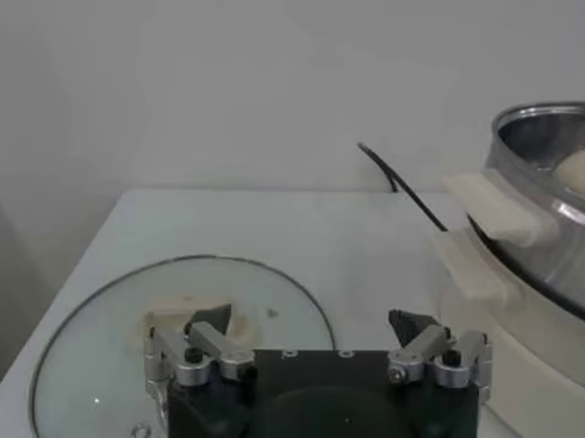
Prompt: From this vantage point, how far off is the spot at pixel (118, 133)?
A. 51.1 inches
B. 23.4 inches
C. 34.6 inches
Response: B

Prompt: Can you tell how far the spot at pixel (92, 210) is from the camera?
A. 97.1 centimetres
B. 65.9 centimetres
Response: B

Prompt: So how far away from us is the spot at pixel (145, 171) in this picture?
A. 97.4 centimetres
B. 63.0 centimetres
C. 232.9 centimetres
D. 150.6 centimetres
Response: B

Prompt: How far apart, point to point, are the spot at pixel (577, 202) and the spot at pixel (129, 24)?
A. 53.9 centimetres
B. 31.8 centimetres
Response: A

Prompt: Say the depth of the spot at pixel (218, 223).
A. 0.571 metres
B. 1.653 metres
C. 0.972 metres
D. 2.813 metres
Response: A

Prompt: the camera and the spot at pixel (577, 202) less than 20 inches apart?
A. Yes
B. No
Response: A

